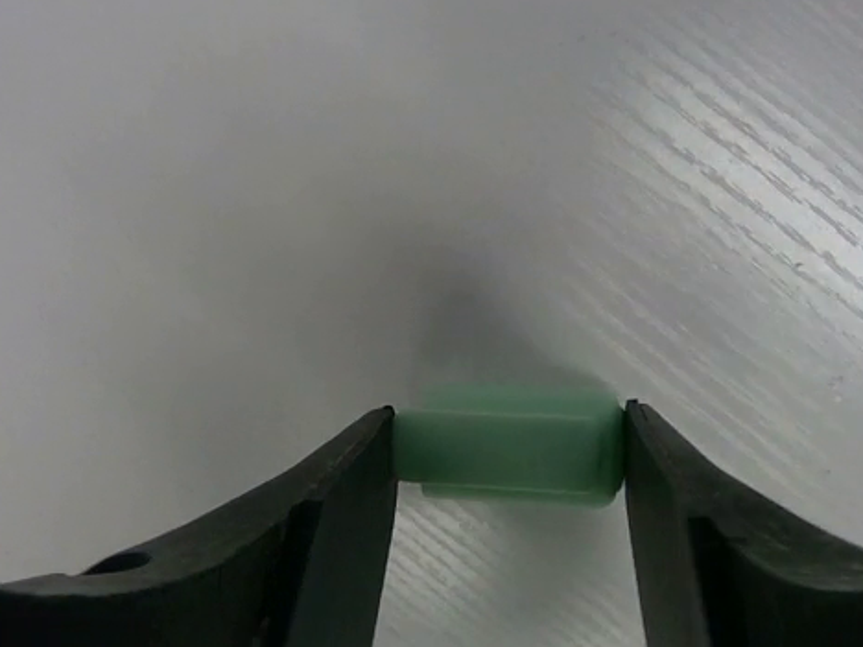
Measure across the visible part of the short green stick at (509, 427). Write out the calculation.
Physical span ≈ 2.0 cm
Opposite edges: (506, 498), (512, 388)
Apparent span = √((512 - 506)² + (498 - 388)²) = 110 px
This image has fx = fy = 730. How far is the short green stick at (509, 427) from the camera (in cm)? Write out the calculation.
Depth = focal length · physical span / apparent span = 730 · 2.0 / 110 = 13.3 cm
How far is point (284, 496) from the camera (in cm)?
9.6
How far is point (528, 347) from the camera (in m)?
0.160
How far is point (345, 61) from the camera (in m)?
0.152
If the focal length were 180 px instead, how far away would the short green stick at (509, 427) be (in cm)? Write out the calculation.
Depth = focal length · physical span / apparent span = 180 · 2.0 / 110 = 3.3 cm
